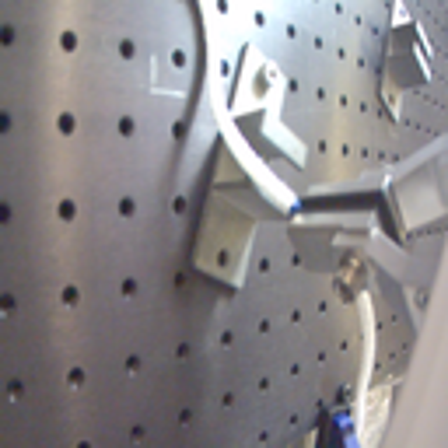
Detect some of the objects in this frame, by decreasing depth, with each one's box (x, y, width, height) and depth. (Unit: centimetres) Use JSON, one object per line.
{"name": "metal bracket", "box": [382, 0, 52, 122], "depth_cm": 24.9}
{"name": "metal bracket", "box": [192, 46, 116, 241], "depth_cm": 17.0}

